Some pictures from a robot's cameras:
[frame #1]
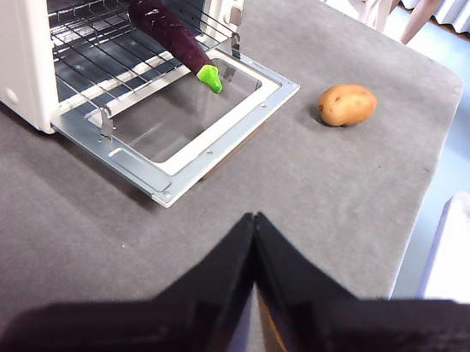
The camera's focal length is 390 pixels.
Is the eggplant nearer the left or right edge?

Left.

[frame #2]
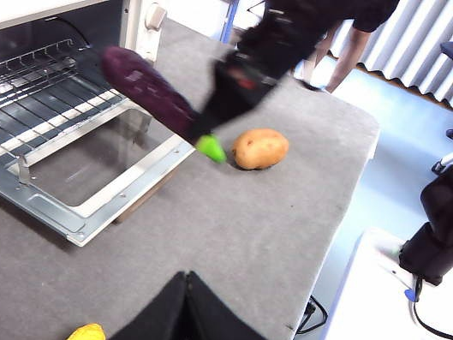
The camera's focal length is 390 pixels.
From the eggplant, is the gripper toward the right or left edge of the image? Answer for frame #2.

Right.

